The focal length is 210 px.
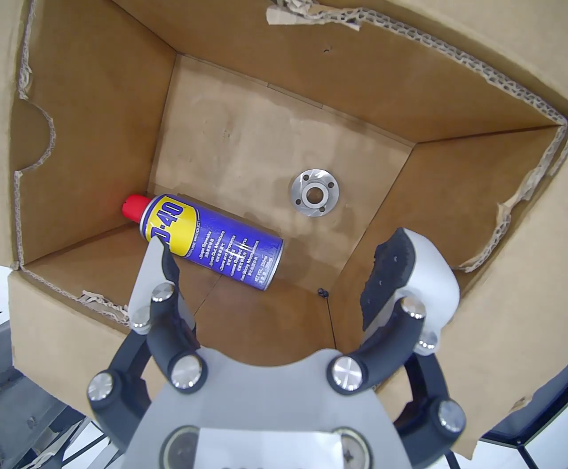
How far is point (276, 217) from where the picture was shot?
0.902 feet

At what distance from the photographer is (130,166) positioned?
0.775 ft

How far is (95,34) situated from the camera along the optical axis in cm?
14.3

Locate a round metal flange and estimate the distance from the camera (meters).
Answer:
(315, 193), 0.251 meters

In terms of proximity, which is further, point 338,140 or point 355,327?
point 338,140

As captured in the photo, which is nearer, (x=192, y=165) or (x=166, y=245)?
(x=166, y=245)

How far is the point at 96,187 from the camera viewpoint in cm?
20.4

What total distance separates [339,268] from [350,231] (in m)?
0.054

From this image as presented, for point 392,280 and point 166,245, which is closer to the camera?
point 392,280

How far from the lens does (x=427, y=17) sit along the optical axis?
0.264 ft

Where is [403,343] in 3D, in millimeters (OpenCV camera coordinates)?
(39, 38, 65)

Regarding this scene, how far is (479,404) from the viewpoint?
0.143 metres

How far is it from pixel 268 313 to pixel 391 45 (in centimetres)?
23.3

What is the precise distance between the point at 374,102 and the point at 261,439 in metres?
0.211

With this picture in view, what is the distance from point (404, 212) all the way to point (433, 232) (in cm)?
5.1

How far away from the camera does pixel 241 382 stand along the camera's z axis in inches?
2.20

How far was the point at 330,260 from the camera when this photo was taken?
0.285m

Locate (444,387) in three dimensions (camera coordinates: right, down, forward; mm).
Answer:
(58, 58, 69)
